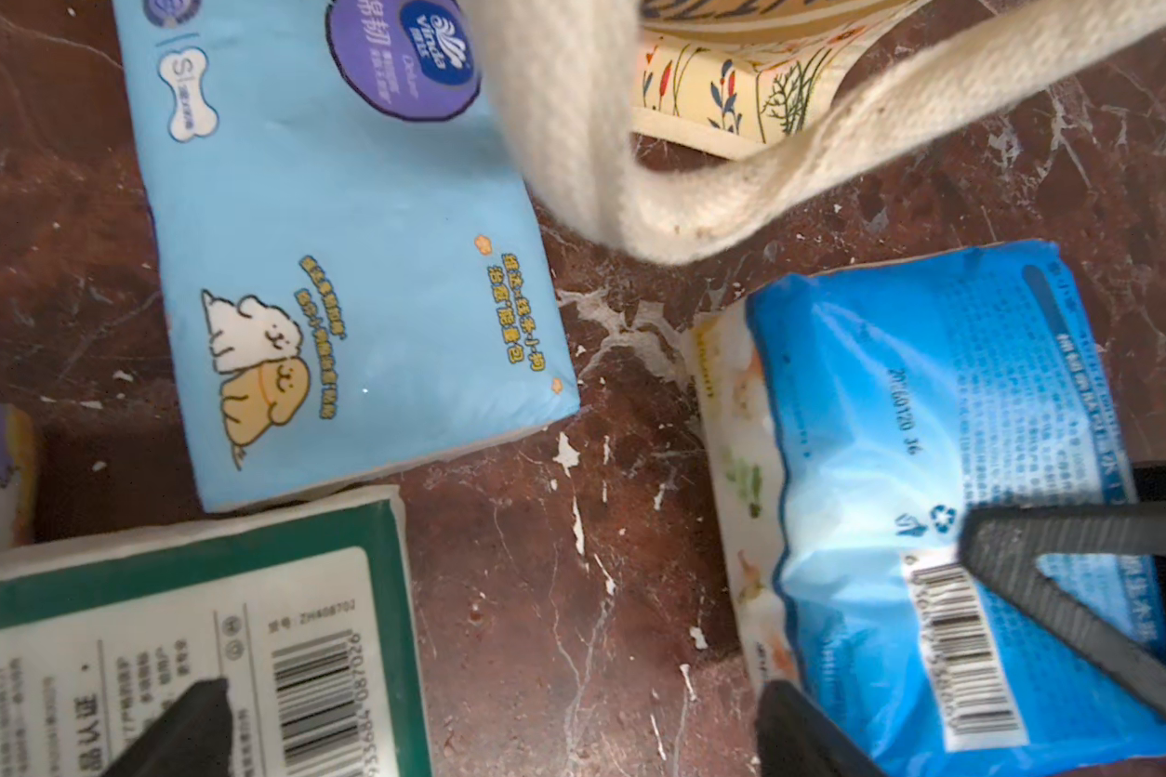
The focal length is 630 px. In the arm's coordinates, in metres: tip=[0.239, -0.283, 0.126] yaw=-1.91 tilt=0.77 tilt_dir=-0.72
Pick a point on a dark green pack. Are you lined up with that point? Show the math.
Dark green pack: pixel (311, 617)
Where the gripper would land if lowered straight down: (413, 647)
Offset right in the picture: about -0.025 m
Offset up in the picture: about 0.008 m
Picture right, in the arm's axes = (cos(yaw), sin(yaw)) = (cos(-1.91), sin(-1.91)) = (-0.333, -0.943)
Picture up, in the arm's axes = (-sin(yaw), cos(yaw)) = (0.943, -0.333)
Move = offset right * picture right + offset up * picture up = -0.025 * (-0.333, -0.943) + 0.008 * (0.943, -0.333) = (0.016, 0.021) m
New position = tip + move = (0.239, -0.283) + (0.016, 0.021) = (0.255, -0.262) m
Length of the move = sqrt(0.016^2 + 0.021^2) = 0.026 m
Lined up (within 0.02 m)? 0.026 >= 0.02, so no
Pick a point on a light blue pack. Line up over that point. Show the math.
Light blue pack: pixel (346, 225)
Where the gripper would land if lowered straight down: (413, 647)
Offset right in the picture: about -0.022 m
Offset up in the picture: about 0.096 m
Picture right, in the arm's axes = (cos(yaw), sin(yaw)) = (cos(-1.91), sin(-1.91)) = (-0.333, -0.943)
Picture up, in the arm's axes = (-sin(yaw), cos(yaw)) = (0.943, -0.333)
Move = offset right * picture right + offset up * picture up = -0.022 * (-0.333, -0.943) + 0.096 * (0.943, -0.333) = (0.098, -0.011) m
New position = tip + move = (0.239, -0.283) + (0.098, -0.011) = (0.337, -0.294) m
Length of the move = sqrt(0.098^2 + (-0.011)^2) = 0.099 m
Lined up already (within 0.02 m)? 0.099 >= 0.02, so no
